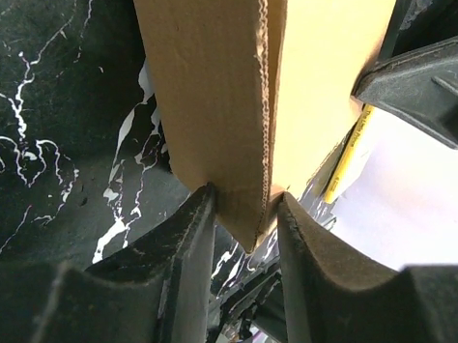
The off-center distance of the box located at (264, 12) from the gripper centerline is 0.5 cm to the right.
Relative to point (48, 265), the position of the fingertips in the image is higher.
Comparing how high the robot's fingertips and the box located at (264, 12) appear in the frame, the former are lower.
